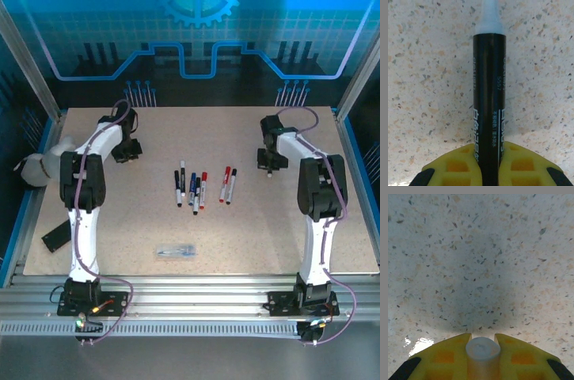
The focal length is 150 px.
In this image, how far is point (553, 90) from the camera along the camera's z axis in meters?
0.10

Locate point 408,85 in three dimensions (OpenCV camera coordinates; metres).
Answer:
(-0.046, -0.004, 0.097)

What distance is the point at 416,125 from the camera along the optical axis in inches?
3.98

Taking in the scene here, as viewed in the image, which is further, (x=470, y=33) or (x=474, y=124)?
(x=470, y=33)

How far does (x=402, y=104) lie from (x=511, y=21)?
86 millimetres

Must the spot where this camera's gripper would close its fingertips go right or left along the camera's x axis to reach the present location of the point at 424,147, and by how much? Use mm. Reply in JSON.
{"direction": "left", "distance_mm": 44}

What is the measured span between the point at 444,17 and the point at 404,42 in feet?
0.09

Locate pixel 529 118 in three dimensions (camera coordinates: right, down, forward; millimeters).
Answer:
(34, 18, 103)

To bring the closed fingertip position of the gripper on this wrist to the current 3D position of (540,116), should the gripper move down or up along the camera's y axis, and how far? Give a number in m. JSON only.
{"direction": "up", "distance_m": 0.019}

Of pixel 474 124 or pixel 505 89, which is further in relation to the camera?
pixel 505 89

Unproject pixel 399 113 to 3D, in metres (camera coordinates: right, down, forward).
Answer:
(-0.052, 0.013, 0.099)

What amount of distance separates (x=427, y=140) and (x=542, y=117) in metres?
0.08

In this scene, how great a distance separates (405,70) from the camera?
9.5 centimetres

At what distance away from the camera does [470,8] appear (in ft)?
0.30

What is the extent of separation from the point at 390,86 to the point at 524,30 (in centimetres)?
9.1

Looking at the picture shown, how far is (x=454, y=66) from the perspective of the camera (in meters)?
0.10

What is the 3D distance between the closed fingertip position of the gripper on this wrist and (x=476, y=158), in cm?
2.3

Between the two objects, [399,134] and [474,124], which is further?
[399,134]

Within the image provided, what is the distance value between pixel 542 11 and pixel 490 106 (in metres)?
0.07

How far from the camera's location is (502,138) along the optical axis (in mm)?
71

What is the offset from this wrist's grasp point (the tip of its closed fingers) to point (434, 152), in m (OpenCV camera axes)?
(-0.037, 0.006, 0.012)

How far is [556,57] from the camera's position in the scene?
0.10 metres

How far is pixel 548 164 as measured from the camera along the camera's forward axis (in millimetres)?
63

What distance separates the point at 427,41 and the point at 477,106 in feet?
0.18

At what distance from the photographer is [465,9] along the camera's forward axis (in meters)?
0.09
